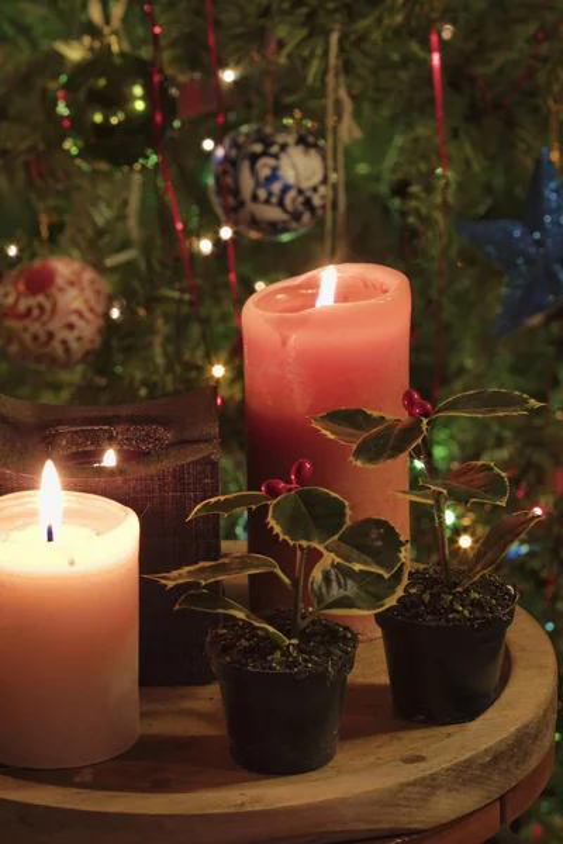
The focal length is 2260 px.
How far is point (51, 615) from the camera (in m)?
0.88
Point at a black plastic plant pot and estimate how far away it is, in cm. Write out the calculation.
Pixel: (280, 718)
Edge pixels: (221, 695), (337, 736)
Apparent span = √((337 − 221)² + (736 − 695)²) = 123 px
Physical span ≈ 4.7 cm
Distance = focal length × physical span / apparent span = 2260 × 4.7 / 123 = 86.4 cm
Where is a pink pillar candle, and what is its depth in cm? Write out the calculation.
Pixel: (321, 383)
Edge pixels: (282, 599), (344, 265)
Apparent span = √((344 − 282)² + (599 − 265)²) = 340 px
Physical span ≈ 14.7 cm
Distance = focal length × physical span / apparent span = 2260 × 14.7 / 340 = 97.7 cm
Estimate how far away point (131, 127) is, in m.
1.35
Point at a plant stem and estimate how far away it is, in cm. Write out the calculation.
Pixel: (438, 515)
Edge pixels: (425, 435), (449, 588)
Apparent span = √((449 − 425)² + (588 − 435)²) = 155 px
Physical span ≈ 6.3 cm
Distance = focal length × physical span / apparent span = 2260 × 6.3 / 155 = 91.9 cm
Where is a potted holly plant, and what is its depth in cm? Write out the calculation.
Pixel: (446, 590)
Edge pixels: (427, 401), (458, 722)
Apparent span = √((458 − 427)² + (722 − 401)²) = 322 px
Physical span ≈ 13.0 cm
Distance = focal length × physical span / apparent span = 2260 × 13.0 / 322 = 91.2 cm
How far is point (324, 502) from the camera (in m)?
0.86
